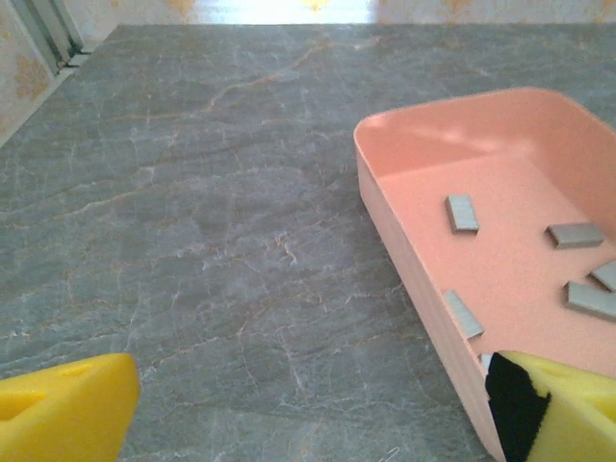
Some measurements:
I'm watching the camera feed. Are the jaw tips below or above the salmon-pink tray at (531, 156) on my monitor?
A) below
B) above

A) below

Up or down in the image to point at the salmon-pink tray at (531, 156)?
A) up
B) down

A) up

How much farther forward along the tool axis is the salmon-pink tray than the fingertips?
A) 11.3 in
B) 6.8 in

B) 6.8 in

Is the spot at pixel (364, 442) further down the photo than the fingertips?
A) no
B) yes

B) yes

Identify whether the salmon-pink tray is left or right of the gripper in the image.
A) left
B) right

B) right

